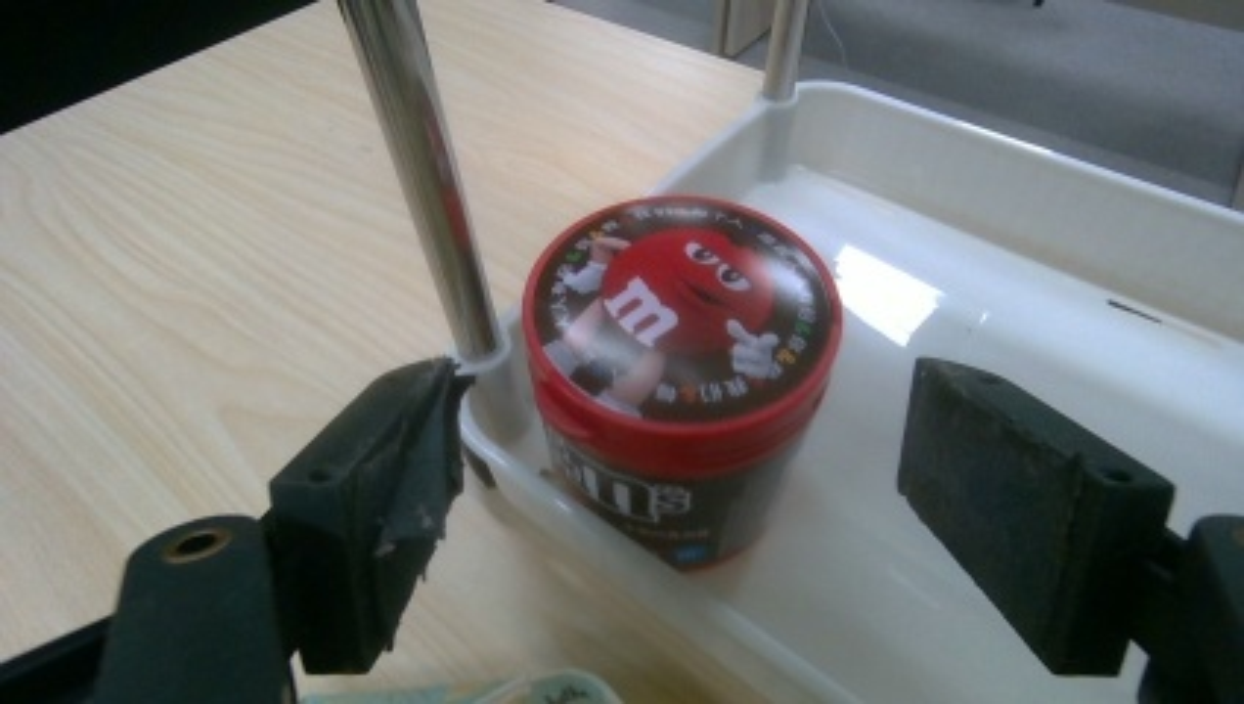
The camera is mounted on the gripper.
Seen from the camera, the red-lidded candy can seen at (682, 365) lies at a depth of 12.4 centimetres.
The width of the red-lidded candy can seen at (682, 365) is 6.3 centimetres.
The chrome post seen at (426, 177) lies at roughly 12.4 centimetres from the camera.
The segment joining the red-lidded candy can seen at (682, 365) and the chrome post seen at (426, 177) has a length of 6.2 centimetres.
